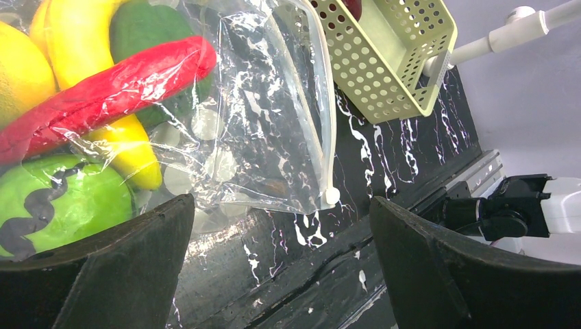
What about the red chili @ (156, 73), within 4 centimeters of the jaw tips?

Nope.

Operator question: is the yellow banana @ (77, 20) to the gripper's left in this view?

Yep.

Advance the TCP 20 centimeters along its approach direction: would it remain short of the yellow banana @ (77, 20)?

Nope.

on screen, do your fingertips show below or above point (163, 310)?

Above.

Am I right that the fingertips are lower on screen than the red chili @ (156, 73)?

Yep.

